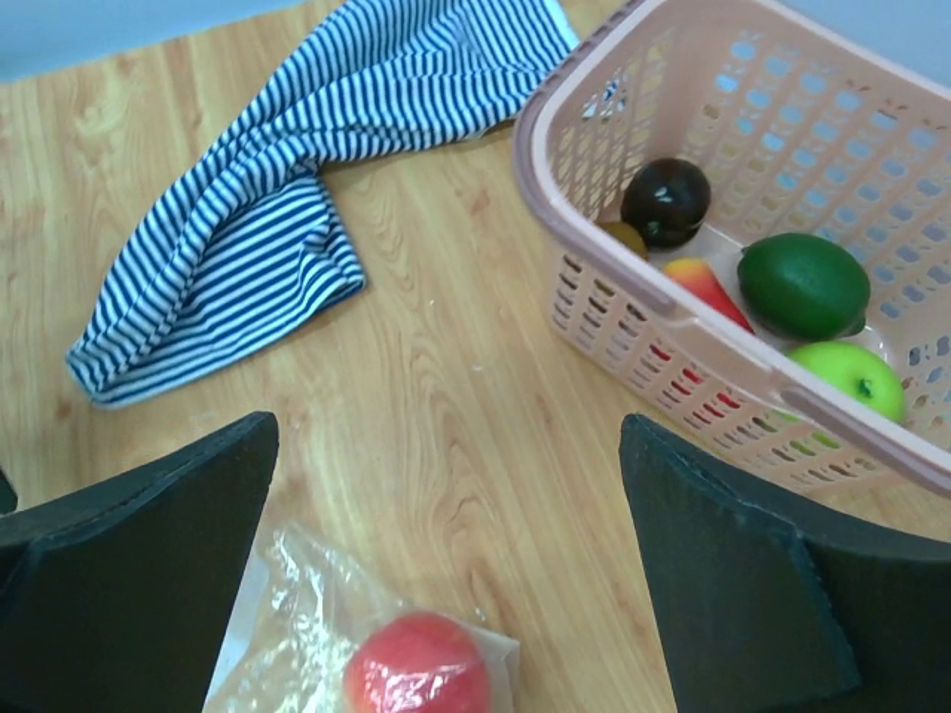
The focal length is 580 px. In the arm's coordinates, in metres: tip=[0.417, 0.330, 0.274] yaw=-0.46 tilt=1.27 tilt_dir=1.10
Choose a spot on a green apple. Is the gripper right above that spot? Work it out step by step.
Green apple: at (850, 367)
Going straight down, the gripper lands at: (454, 533)
Offset right in the picture ~ 0.238 m
Offset up in the picture ~ 0.087 m
Picture right, in the arm's axes = (cos(yaw), sin(yaw)) = (cos(-0.46), sin(-0.46)) = (0.896, -0.444)
Picture up, in the arm's axes = (-sin(yaw), cos(yaw)) = (0.444, 0.896)
Move = offset right * picture right + offset up * picture up = 0.238 * (0.896, -0.444) + 0.087 * (0.444, 0.896) = (0.252, -0.028) m
New position = tip + move = (0.417, 0.330) + (0.252, -0.028) = (0.669, 0.302) m
Length of the move = sqrt(0.252**2 + (-0.028)**2) = 0.254 m
Lined up (within 0.02 m)? 0.254 >= 0.02, so no
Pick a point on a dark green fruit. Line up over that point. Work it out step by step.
Dark green fruit: at (807, 290)
Going straight down, the gripper lands at: (454, 533)
Offset right in the picture ~ 0.232 m
Offset up in the picture ~ 0.146 m
Picture right, in the arm's axes = (cos(yaw), sin(yaw)) = (cos(-0.46), sin(-0.46)) = (0.896, -0.444)
Picture up, in the arm's axes = (-sin(yaw), cos(yaw)) = (0.444, 0.896)
Move = offset right * picture right + offset up * picture up = 0.232 * (0.896, -0.444) + 0.146 * (0.444, 0.896) = (0.273, 0.028) m
New position = tip + move = (0.417, 0.330) + (0.273, 0.028) = (0.690, 0.358) m
Length of the move = sqrt(0.273**2 + 0.028**2) = 0.274 m
Lined up before moving (within 0.02 m)? 0.274 >= 0.02, so no
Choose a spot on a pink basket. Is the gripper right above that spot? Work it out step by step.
Pink basket: at (813, 137)
Going straight down, the gripper lands at: (454, 533)
Offset right in the picture ~ 0.223 m
Offset up in the picture ~ 0.223 m
Picture right, in the arm's axes = (cos(yaw), sin(yaw)) = (cos(-0.46), sin(-0.46)) = (0.896, -0.444)
Picture up, in the arm's axes = (-sin(yaw), cos(yaw)) = (0.444, 0.896)
Move = offset right * picture right + offset up * picture up = 0.223 * (0.896, -0.444) + 0.223 * (0.444, 0.896) = (0.299, 0.101) m
New position = tip + move = (0.417, 0.330) + (0.299, 0.101) = (0.716, 0.431) m
Length of the move = sqrt(0.299**2 + 0.101**2) = 0.316 m
Lined up (within 0.02 m)? 0.316 >= 0.02, so no
